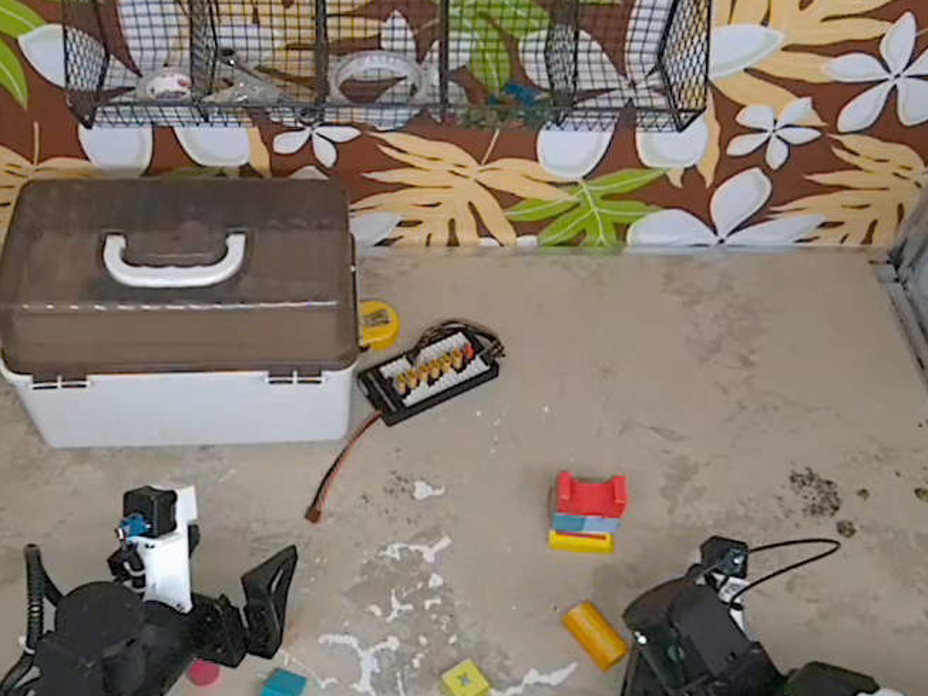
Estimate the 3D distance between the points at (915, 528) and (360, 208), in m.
0.672
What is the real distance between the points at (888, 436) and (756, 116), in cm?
36.4
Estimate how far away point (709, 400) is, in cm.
110.1
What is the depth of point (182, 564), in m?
0.753
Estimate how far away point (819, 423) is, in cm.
108.4
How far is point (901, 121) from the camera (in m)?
1.127
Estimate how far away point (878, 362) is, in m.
1.152
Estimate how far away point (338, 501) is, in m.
1.021
